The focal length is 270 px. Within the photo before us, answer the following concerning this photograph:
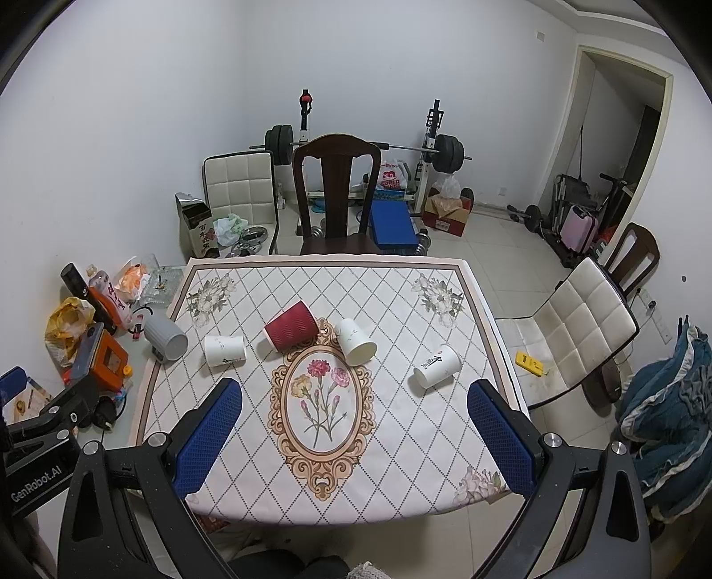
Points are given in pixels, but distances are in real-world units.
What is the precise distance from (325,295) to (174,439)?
65.4 centimetres

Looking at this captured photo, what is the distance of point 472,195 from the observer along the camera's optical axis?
89.10 inches

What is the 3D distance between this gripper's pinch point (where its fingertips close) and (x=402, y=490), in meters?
0.433

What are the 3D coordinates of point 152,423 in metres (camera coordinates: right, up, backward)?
(-0.446, -0.269, -0.442)

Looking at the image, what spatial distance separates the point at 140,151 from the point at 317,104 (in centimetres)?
156.1

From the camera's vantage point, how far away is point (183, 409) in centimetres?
47.9

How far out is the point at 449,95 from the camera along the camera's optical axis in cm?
170.4

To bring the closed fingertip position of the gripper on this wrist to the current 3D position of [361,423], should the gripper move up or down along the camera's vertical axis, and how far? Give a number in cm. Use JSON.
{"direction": "down", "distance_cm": 20.2}

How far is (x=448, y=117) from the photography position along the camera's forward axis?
1869 millimetres

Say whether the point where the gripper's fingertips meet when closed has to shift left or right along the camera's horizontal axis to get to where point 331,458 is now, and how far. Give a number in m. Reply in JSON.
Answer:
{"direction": "left", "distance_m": 0.042}

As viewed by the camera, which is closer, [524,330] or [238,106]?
[524,330]

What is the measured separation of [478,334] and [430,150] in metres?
1.734

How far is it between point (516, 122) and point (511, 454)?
2896 mm

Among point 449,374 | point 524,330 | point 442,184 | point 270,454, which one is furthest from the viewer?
point 442,184

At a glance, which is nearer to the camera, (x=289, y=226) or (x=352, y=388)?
(x=352, y=388)

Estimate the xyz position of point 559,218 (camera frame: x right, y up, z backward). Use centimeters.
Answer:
(221.1, 90.2, -223.3)

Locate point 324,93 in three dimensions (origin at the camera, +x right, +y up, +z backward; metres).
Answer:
(-0.227, 1.627, -1.672)

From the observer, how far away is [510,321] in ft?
3.604

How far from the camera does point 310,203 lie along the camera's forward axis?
2.379m

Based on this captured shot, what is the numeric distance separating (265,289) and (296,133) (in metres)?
1.801

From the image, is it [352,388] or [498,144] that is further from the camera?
[498,144]

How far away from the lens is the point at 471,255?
206.3 centimetres

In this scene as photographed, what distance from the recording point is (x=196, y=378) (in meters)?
0.532

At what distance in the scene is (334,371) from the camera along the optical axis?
0.577 metres

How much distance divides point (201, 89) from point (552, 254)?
10.446ft

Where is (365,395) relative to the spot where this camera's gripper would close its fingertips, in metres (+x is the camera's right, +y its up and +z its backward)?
(0.022, -0.156, -0.414)

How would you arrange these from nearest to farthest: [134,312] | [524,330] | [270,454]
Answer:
[270,454], [134,312], [524,330]
